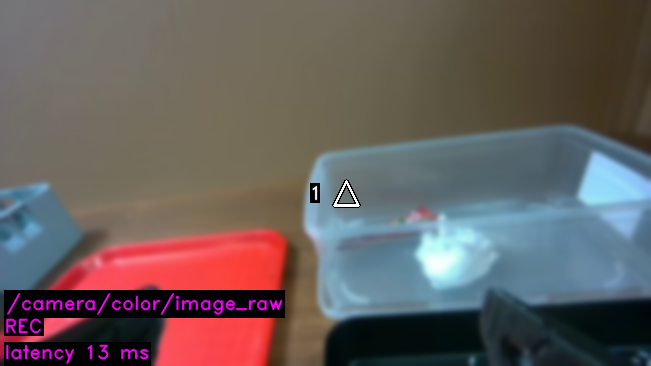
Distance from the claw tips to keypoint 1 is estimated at 370 millimeters.
